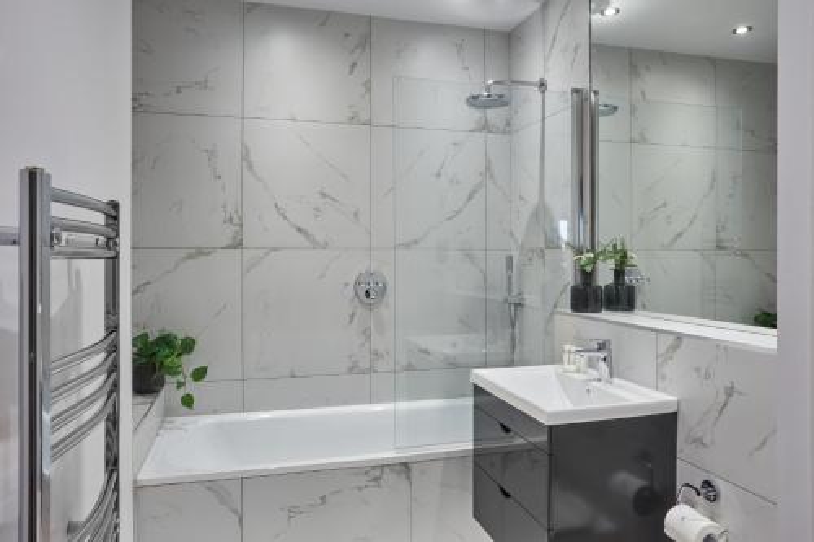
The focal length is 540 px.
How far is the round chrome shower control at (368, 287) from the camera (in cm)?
312.5
